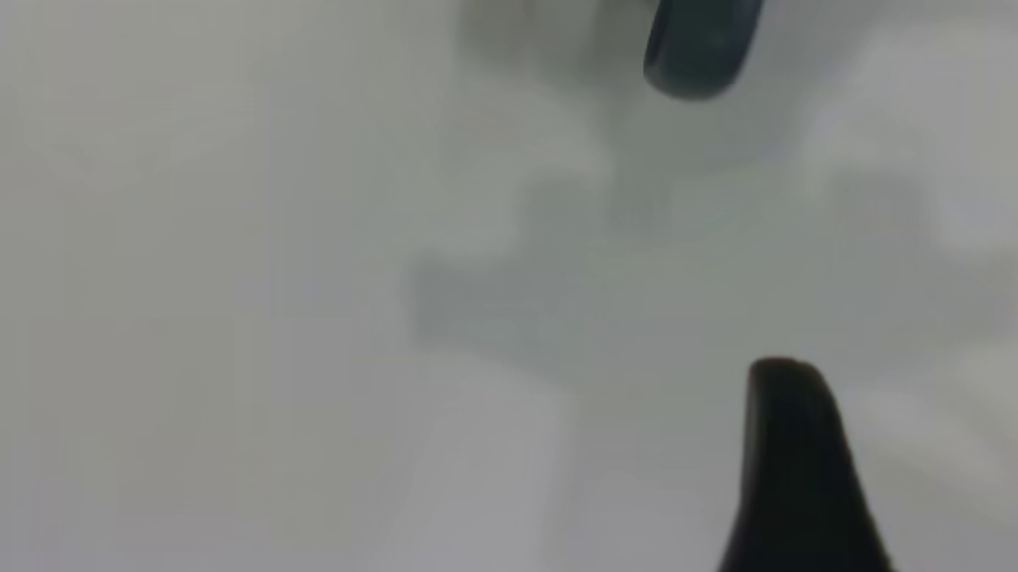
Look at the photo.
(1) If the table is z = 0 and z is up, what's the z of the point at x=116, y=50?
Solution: It's 0.0 centimetres up.
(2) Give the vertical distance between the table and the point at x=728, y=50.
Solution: It's 6.6 centimetres up.
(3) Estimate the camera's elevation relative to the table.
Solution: It's 30.1 centimetres up.
